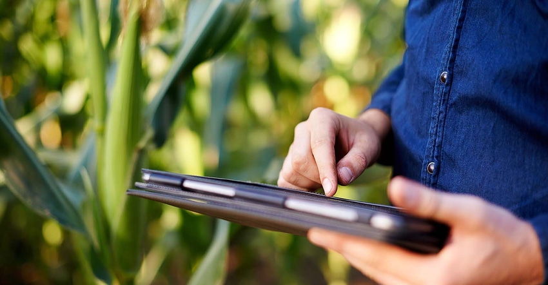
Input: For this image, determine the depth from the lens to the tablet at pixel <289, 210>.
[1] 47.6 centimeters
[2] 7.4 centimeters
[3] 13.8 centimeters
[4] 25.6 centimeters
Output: 1
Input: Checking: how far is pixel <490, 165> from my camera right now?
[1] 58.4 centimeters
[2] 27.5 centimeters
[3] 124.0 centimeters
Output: 1
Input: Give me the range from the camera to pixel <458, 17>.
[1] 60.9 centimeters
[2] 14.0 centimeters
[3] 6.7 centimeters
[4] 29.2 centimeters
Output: 1
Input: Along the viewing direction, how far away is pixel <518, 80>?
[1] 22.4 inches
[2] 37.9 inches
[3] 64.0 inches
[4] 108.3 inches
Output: 1
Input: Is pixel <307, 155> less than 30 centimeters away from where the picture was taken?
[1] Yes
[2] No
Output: 2
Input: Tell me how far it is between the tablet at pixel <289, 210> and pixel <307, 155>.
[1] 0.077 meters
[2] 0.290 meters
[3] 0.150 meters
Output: 3
